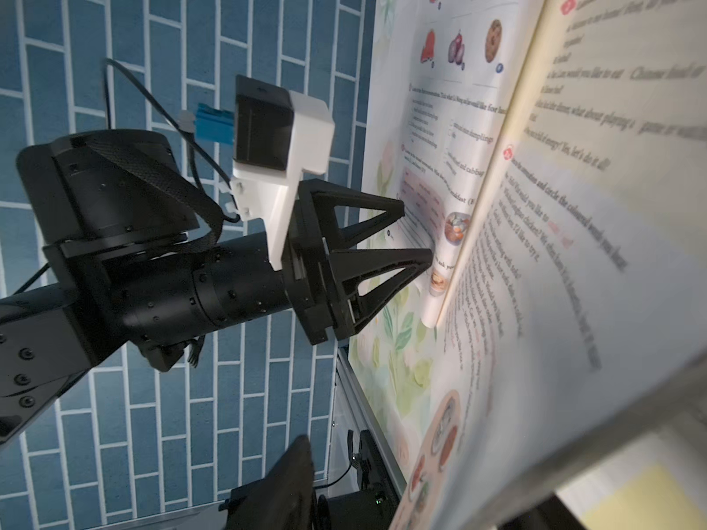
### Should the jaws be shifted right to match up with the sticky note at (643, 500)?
Yes

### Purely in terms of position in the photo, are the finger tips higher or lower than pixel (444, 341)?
Lower

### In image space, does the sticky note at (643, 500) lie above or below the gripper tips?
Below

